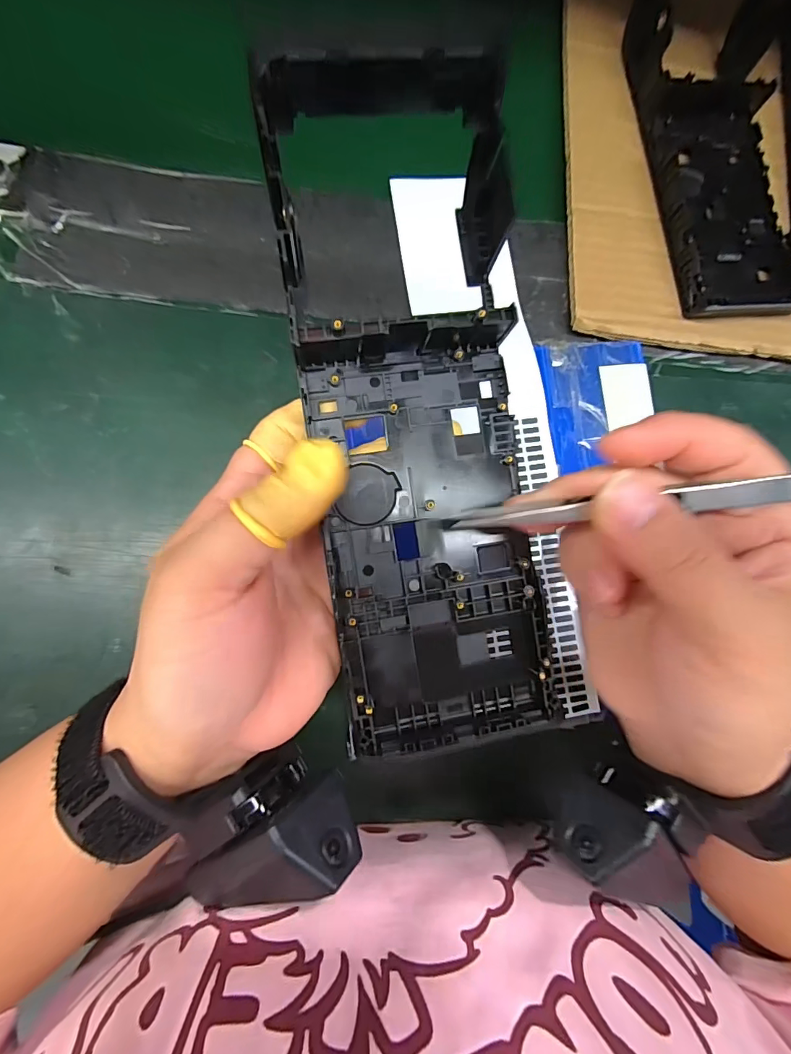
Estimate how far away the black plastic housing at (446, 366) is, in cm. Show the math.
Edge pixels: (366, 55), (468, 745)
True size ≈ 24.7 cm
Size in pixels = √((468 − 366)² + (745 − 55)²) = 697 px
Focal length ≈ 450 px
Distance from the camera = focal length × true size ÷ size in pixels = 450 × 24.7 ÷ 697 = 15.9 cm
